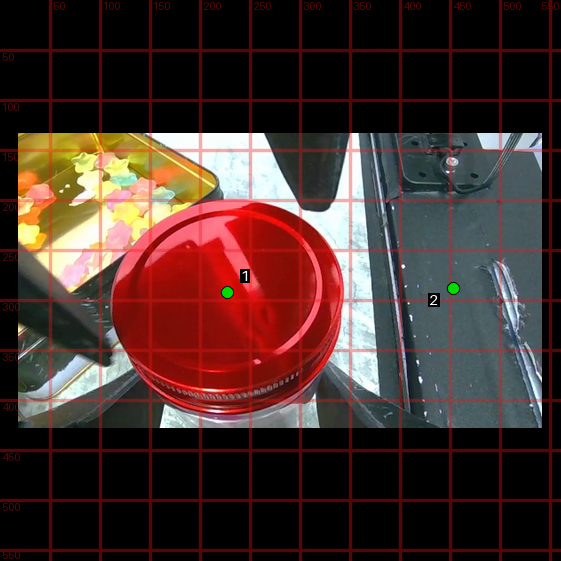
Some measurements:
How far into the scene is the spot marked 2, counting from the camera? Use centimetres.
23.1

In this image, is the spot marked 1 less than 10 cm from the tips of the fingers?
Yes

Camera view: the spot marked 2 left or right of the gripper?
right

